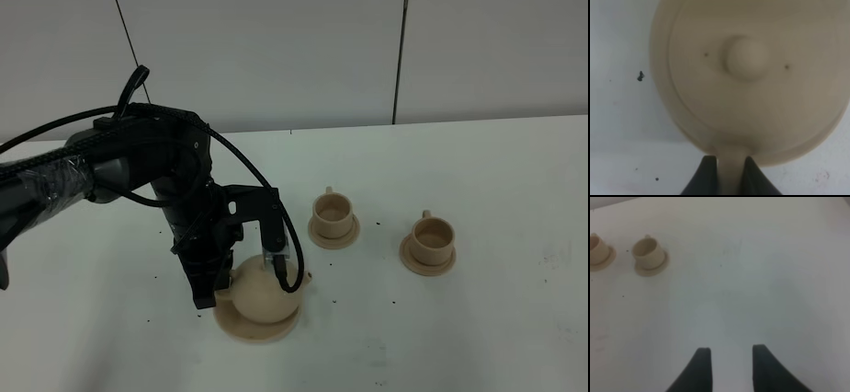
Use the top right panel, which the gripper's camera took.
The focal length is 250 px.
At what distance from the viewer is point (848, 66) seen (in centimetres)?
15.1

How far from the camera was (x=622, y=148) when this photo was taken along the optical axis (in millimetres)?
170

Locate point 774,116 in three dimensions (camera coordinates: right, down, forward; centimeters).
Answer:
(3.3, 1.2, 15.4)

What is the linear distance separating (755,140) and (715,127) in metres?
0.027

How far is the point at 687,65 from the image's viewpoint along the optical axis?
0.146 m

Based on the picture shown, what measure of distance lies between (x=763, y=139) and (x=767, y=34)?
0.063 meters

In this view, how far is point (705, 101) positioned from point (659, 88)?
0.029 metres

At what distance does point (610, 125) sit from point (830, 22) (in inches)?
5.76

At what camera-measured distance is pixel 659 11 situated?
0.142 m

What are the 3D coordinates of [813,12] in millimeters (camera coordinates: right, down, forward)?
(51, -47, 141)

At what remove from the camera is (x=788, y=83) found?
149 millimetres

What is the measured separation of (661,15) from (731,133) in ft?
0.256

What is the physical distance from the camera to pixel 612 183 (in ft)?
0.588

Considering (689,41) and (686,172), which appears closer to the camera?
(689,41)

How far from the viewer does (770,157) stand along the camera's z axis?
0.554ft

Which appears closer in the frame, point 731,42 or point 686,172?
point 731,42

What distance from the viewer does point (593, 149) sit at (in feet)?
0.559

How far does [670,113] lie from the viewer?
0.160 m

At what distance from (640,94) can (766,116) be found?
3.08 inches

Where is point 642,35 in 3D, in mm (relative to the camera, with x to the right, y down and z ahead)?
(-44, -35, 147)
